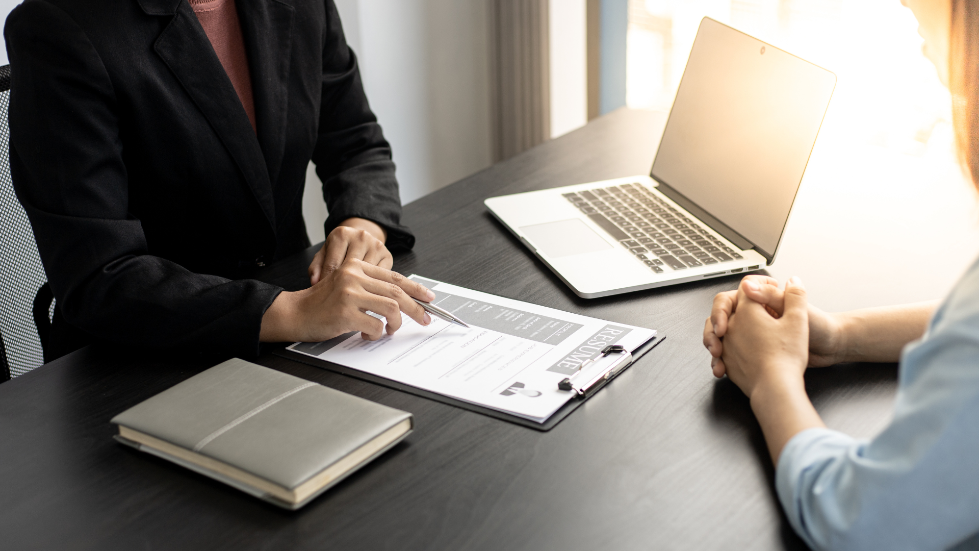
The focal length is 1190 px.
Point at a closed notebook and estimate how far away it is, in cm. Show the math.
Location: (264, 431)
Edge pixels: (111, 420), (400, 440)
Size in the image = sqrt((400 - 111)^2 + (440 - 420)^2) = 290 px
Actual size ≈ 24.6 cm
Depth = focal length * actual size / size in the image = 1190 * 24.6 / 290 = 100.9 cm
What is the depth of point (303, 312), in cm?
120.3
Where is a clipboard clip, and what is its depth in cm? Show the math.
Location: (599, 375)
Edge pixels: (558, 389), (627, 352)
Size in the image = sqrt((627 - 558)^2 + (389 - 352)^2) = 78 px
Actual size ≈ 7.3 cm
Depth = focal length * actual size / size in the image = 1190 * 7.3 / 78 = 111.4 cm
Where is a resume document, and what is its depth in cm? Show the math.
Location: (486, 352)
Edge pixels: (289, 346), (647, 340)
Size in the image = sqrt((647 - 289)^2 + (346 - 340)^2) = 358 px
Actual size ≈ 35.2 cm
Depth = focal length * actual size / size in the image = 1190 * 35.2 / 358 = 117.0 cm
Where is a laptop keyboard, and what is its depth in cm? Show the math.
Location: (651, 226)
Edge pixels: (565, 193), (739, 258)
Size in the image = sqrt((739 - 565)^2 + (258 - 193)^2) = 186 px
Actual size ≈ 22.4 cm
Depth = focal length * actual size / size in the image = 1190 * 22.4 / 186 = 143.3 cm
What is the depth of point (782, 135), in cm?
132.0
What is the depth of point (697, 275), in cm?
129.6
